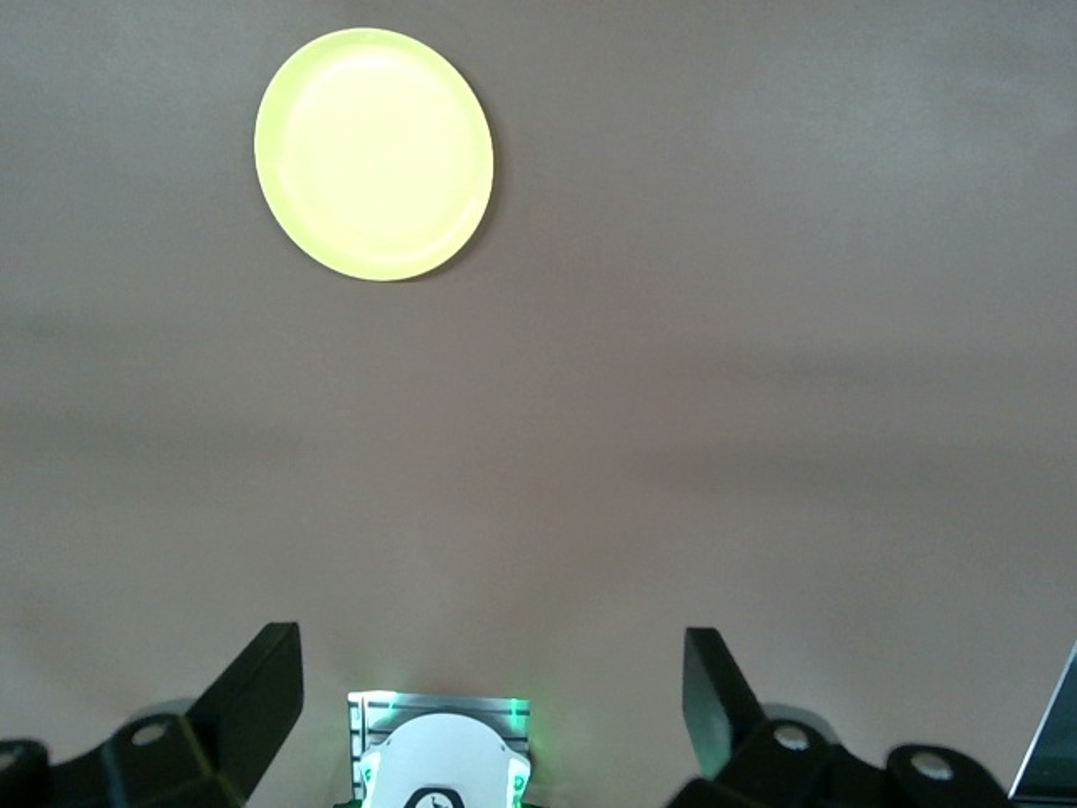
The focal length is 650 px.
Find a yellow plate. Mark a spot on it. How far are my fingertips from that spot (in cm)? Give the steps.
Where the fingertips would meet: at (499, 643), depth ≈ 16.4 cm
Yellow plate: at (372, 133), depth ≈ 51.4 cm
Ahead = object depth - fingertip depth = 51.4 - 16.4 = 35.0 cm
Right of the fingertips ≈ -12.4 cm
Down from the fingertips ≈ -27.6 cm
Distance = √(ahead² + right² + down²) = √(35.0² + (-12.4)² + (-27.6)²) = 46.3 cm
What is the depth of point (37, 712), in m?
0.70
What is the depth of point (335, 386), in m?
0.58
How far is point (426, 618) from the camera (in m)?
0.66
